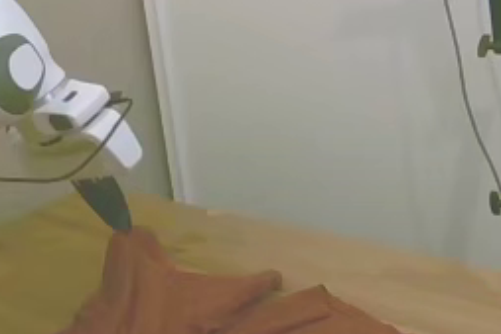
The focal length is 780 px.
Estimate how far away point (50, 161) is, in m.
0.995
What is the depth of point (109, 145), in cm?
90.3
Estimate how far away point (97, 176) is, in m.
0.972
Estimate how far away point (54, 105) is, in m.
0.916
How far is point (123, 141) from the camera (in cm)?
91.7
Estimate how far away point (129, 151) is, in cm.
92.0
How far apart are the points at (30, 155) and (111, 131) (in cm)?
16.4
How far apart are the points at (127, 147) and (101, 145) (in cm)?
3.2
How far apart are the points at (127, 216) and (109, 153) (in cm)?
14.3
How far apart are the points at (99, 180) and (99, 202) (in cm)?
4.6
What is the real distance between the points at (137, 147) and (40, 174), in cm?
17.3
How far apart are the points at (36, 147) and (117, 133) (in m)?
0.142
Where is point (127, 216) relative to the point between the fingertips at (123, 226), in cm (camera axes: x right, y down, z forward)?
0.6, -1.4, -1.0
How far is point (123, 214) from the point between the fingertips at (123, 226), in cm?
2.4
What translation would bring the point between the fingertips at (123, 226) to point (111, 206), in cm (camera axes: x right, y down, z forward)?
-1.2, -3.1, -3.3
